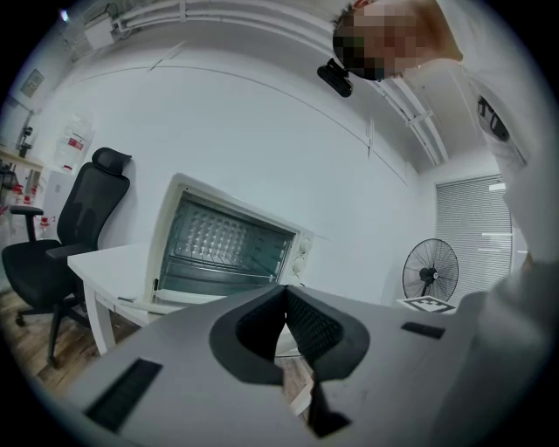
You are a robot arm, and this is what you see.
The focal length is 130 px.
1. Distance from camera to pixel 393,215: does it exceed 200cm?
No
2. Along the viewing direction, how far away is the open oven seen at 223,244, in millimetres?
501
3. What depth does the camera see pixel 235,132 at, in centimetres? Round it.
75
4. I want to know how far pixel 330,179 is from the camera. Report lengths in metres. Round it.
0.96
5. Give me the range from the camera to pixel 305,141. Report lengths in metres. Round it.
0.90
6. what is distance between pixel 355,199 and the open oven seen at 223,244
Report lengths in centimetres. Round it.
106
